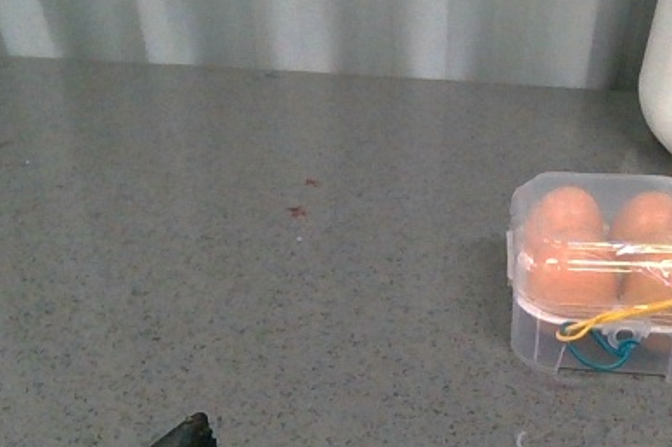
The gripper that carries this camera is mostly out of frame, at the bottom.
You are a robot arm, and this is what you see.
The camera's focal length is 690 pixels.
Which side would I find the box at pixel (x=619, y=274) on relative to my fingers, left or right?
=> Right.
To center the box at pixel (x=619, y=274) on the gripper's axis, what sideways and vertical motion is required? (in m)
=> Right 0.074 m, down 0.078 m.
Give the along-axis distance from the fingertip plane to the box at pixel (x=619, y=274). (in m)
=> 0.195 m.
